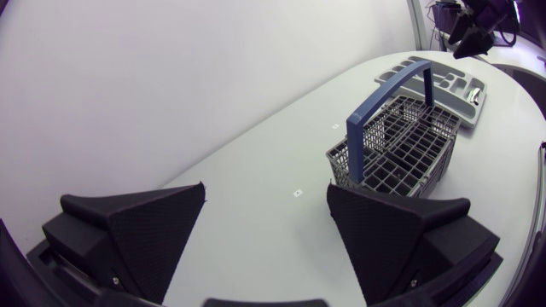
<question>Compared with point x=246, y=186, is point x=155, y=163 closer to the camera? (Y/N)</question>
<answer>N</answer>
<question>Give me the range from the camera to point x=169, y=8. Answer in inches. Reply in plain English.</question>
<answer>The range from the camera to point x=169, y=8 is 17.9 inches.</answer>
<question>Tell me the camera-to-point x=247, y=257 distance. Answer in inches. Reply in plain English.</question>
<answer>The depth of point x=247, y=257 is 12.7 inches.</answer>
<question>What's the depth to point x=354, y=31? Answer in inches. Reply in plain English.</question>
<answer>Seen from the camera, point x=354, y=31 lies at a depth of 29.8 inches.</answer>
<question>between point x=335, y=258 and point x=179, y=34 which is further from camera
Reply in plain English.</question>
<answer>Of point x=335, y=258 and point x=179, y=34, the one sitting further away is point x=179, y=34.</answer>
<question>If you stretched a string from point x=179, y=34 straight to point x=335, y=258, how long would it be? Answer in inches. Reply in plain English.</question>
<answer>Measured in 3D, the distance from point x=179, y=34 to point x=335, y=258 is 27.5 inches.</answer>
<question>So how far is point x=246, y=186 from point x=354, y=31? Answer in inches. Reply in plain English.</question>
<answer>Measured in 3D, the distance from point x=246, y=186 to point x=354, y=31 is 33.3 inches.</answer>
